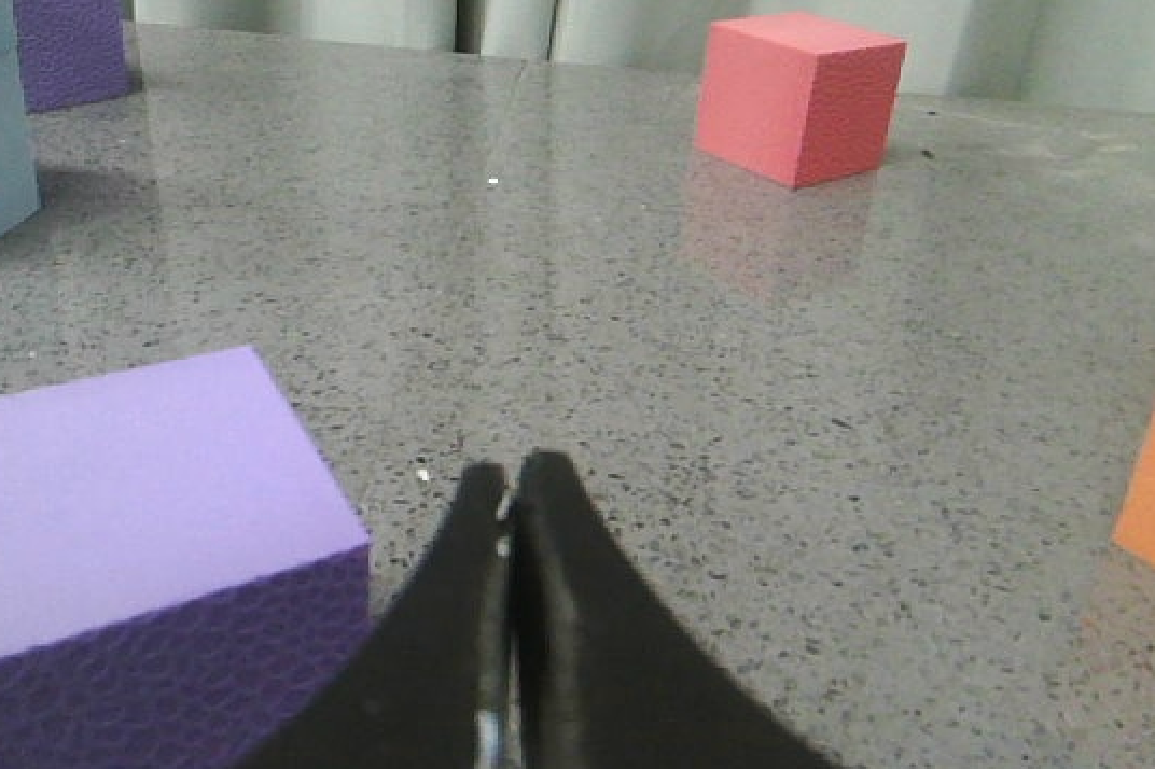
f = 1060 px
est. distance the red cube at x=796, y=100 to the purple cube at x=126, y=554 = 14 in.
